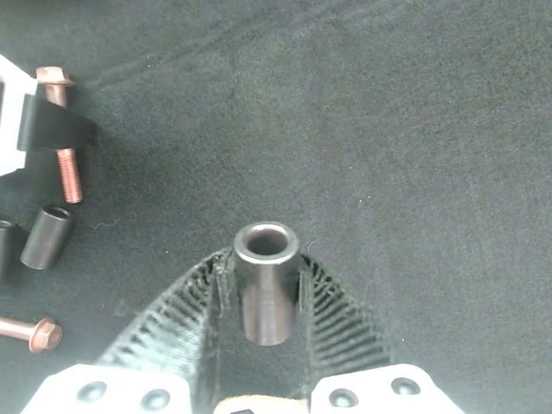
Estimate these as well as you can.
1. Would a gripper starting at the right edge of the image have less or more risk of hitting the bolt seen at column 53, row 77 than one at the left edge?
less
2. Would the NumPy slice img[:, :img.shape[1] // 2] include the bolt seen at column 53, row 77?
yes
